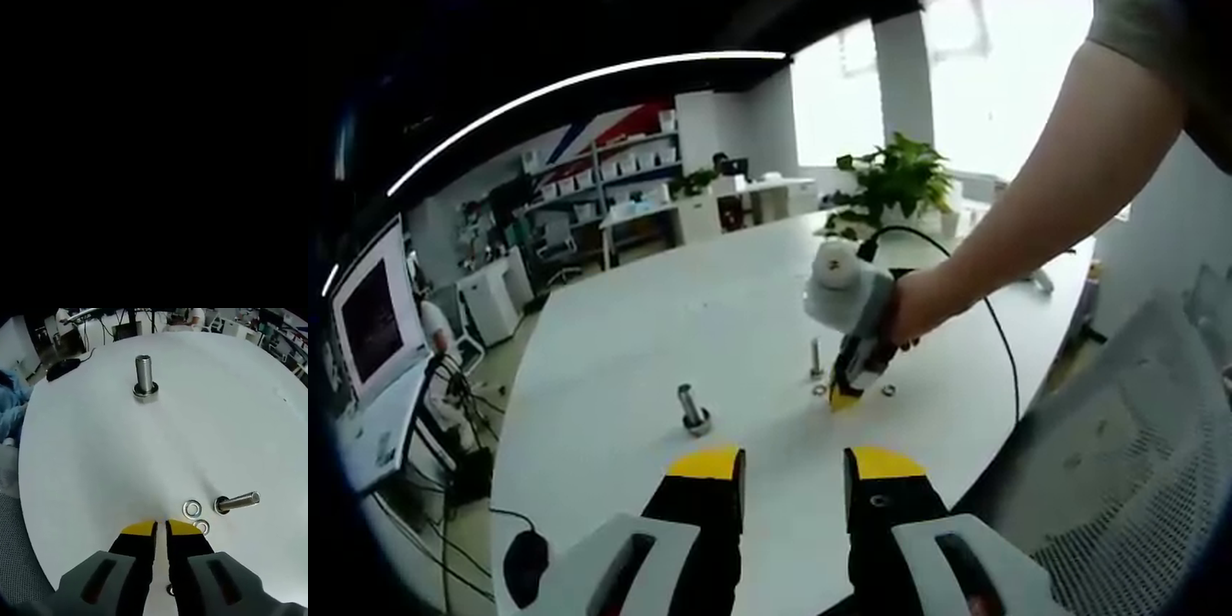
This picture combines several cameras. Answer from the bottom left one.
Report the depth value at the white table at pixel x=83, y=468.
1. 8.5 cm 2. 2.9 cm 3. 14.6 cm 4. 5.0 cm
3
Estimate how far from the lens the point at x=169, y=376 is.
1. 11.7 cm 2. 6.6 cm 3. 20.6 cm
3
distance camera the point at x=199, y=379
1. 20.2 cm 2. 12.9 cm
1
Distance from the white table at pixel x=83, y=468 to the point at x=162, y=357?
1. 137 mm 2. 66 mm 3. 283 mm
3
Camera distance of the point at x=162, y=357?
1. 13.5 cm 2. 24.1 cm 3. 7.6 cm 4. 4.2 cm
2
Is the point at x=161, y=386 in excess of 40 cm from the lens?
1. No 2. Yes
1
